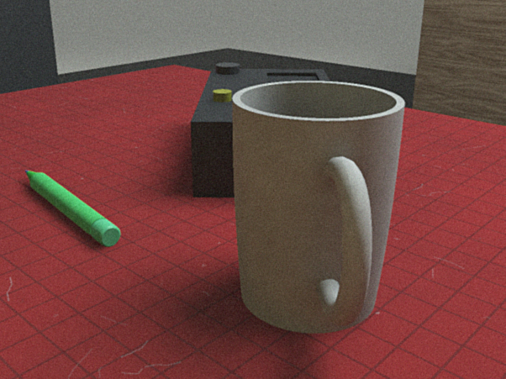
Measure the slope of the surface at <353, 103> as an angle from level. roughly 90°
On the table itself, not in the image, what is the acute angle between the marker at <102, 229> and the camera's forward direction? roughly 40°
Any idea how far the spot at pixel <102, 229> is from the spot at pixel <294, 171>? roughly 5.6 in
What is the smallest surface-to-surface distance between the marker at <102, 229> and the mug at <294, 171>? roughly 3.2 in
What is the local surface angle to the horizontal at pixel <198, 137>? roughly 90°
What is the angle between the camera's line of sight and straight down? roughly 68°
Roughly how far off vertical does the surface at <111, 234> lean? roughly 0°
